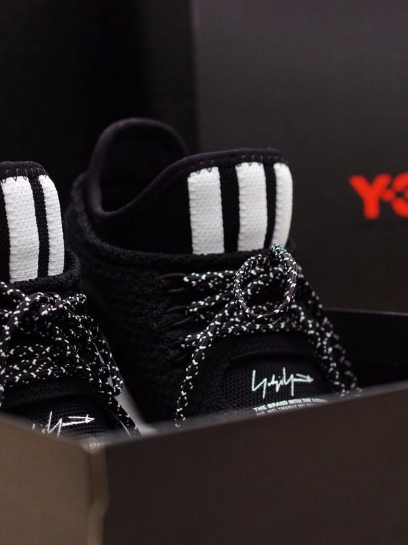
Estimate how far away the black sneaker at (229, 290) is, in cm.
55.5
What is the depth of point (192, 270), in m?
0.500
